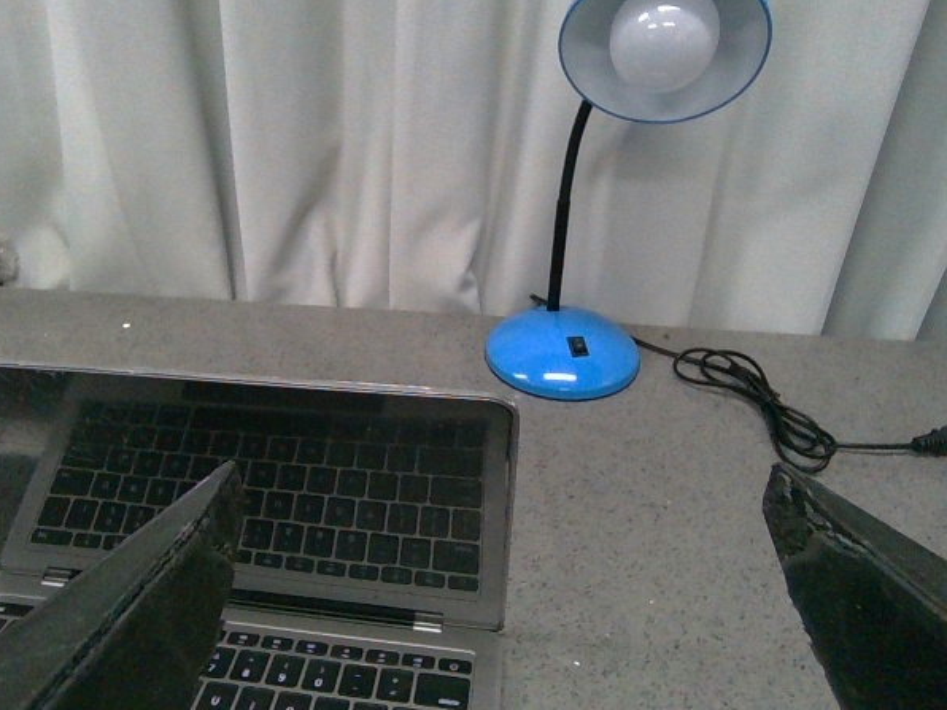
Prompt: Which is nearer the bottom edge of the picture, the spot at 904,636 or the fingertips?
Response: The spot at 904,636 is nearer the bottom of the picture than the fingertips.

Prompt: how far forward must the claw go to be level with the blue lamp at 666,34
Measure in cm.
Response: Around 32 cm to go.

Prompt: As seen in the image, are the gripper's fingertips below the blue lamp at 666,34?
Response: Yes.

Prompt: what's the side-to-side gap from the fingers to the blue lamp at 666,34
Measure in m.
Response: From here, 0.12 m right.

